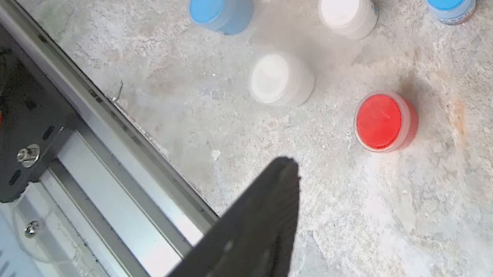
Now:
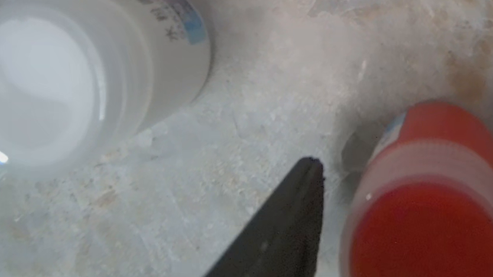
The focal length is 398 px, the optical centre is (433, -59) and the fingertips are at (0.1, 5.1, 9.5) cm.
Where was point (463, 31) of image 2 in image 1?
[405, 67]
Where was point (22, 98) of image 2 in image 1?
[266, 78]
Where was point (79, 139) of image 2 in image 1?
[281, 91]
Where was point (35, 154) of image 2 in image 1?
[267, 96]
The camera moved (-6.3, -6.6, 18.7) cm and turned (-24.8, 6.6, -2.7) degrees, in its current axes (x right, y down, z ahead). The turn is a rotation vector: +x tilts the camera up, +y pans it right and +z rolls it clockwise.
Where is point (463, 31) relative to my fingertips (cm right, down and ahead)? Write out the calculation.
In image 1: (405, 67)
Lens distortion: small, but non-square pixels can throw off triangulation
Depth ≈ 10.4 cm
Right of the camera ≈ 0.8 cm
Down from the camera ≈ 2.2 cm
From the fingertips = (right, down, depth) - fingertips = (0.8, 2.2, 10.4) - (0.1, 5.1, 9.5) = (0.7, -2.9, 0.9) cm
Between the fingers? no
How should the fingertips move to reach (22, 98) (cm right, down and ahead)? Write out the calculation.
In image 1: (266, 78)
Lens distortion: small, but non-square pixels can throw off triangulation
Depth ≈ 8.0 cm
Right of the camera ≈ -8.3 cm
Down from the camera ≈ 2.9 cm
From the fingertips = (right, down, depth) - fingertips = (-8.3, 2.9, 8.0) - (0.1, 5.1, 9.5) = (-8.4, -2.2, -1.5) cm
Between the fingers? no
